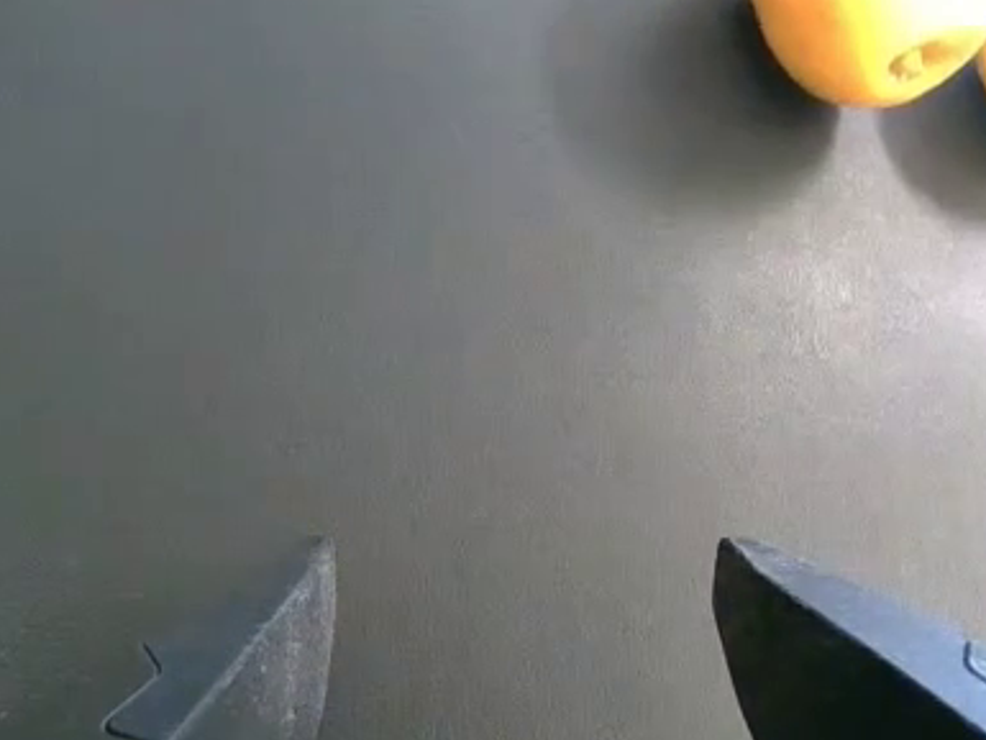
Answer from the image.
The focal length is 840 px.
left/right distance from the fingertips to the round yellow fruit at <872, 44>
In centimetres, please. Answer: Right 8.2 centimetres.
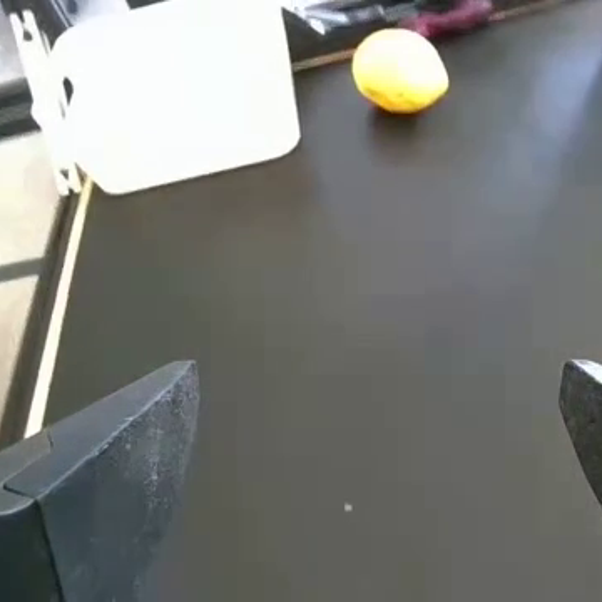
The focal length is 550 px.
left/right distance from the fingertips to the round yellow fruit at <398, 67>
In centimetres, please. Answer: Right 3.1 centimetres.
